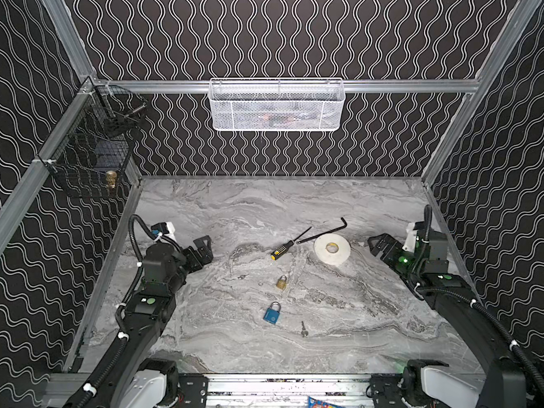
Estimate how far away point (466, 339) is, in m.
0.521
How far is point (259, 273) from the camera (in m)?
0.964
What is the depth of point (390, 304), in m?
0.903
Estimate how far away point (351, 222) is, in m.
1.095
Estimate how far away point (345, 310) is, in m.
0.892
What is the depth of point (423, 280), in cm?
64.1
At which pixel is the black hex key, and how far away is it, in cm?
(342, 219), 109.6 cm
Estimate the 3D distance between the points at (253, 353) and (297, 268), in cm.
28.5
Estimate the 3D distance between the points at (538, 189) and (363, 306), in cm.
52.6
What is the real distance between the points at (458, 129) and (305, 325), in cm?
83.5
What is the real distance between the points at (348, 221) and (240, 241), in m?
0.389
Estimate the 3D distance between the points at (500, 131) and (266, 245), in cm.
76.6
